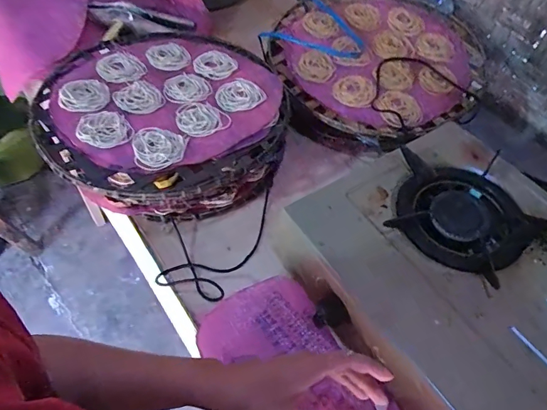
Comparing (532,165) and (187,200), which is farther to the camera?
(532,165)

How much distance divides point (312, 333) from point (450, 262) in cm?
19.6

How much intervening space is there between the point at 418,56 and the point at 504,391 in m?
0.64

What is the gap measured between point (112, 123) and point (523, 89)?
0.86 m

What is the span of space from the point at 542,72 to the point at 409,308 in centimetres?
69.6

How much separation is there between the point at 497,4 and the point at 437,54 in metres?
0.20

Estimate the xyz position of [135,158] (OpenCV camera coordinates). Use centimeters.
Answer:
(-20.3, -6.9, 63.7)

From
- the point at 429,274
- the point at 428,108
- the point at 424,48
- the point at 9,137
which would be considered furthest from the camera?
the point at 9,137

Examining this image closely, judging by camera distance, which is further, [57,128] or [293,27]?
[293,27]

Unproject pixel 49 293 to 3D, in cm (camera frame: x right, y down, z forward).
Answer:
(-83.8, 33.2, 161.9)

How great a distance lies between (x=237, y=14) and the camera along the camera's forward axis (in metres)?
1.15

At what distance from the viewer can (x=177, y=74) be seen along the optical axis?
77.6 cm

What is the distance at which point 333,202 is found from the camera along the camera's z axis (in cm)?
58.6

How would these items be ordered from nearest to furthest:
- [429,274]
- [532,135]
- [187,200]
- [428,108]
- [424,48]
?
1. [429,274]
2. [187,200]
3. [428,108]
4. [424,48]
5. [532,135]

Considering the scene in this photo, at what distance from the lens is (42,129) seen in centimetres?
68.9

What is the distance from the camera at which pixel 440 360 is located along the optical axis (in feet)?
1.60

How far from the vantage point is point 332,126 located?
765 mm

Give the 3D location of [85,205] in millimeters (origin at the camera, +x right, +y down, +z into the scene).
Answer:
(-857, 1, 1975)

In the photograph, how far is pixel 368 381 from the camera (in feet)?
1.34

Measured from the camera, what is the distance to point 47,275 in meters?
1.68

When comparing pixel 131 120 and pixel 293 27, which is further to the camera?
pixel 293 27

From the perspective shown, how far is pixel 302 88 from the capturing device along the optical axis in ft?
2.60

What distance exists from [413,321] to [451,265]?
0.09 metres
